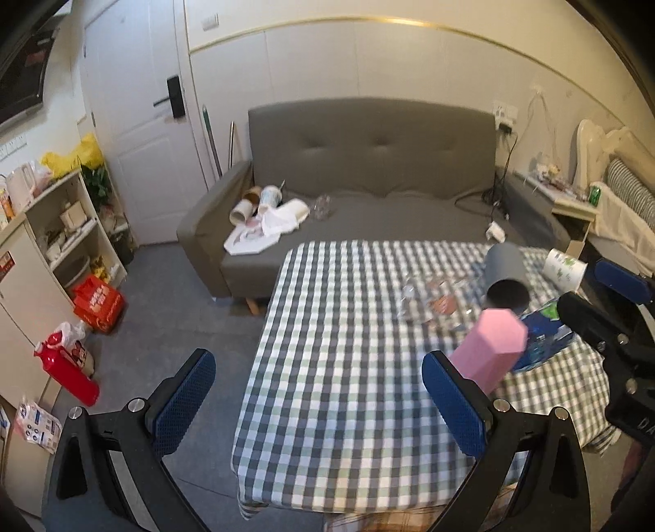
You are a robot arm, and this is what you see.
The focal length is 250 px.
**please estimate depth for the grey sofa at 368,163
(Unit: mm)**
In this image, the depth of the grey sofa at 368,163 is roughly 996 mm.

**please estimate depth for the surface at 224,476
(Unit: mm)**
In this image, the depth of the surface at 224,476 is roughly 553 mm.

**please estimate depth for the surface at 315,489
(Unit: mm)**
In this image, the depth of the surface at 315,489 is roughly 166 mm.

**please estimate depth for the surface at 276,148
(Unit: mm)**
In this image, the depth of the surface at 276,148 is roughly 1004 mm.

